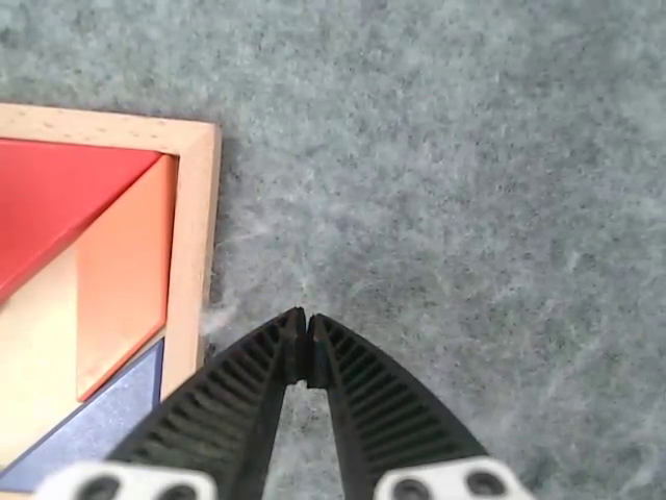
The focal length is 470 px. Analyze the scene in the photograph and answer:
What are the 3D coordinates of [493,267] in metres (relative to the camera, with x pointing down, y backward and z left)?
(0.005, -0.146, -0.047)

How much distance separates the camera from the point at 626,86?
14.7cm

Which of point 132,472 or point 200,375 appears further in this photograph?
point 200,375

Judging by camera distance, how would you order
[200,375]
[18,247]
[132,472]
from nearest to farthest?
1. [132,472]
2. [200,375]
3. [18,247]

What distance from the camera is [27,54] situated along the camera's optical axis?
14.2 centimetres

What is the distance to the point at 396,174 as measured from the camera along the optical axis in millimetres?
145

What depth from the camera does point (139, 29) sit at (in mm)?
143

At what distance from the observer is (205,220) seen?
0.14m

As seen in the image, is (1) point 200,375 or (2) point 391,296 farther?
(2) point 391,296

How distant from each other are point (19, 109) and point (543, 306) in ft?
0.54

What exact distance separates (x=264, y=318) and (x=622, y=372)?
11.3 cm

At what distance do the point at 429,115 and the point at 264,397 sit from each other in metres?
0.10

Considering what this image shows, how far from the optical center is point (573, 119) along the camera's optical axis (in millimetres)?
147

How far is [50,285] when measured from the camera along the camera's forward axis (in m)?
0.14

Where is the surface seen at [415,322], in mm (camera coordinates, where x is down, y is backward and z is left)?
(22, -145, -23)

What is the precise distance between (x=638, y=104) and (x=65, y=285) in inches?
7.26

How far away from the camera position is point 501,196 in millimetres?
147

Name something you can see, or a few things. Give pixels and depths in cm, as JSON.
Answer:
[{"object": "purple triangle", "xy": [103, 417], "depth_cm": 13.5}, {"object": "red triangle", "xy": [62, 198], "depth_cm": 13.2}]
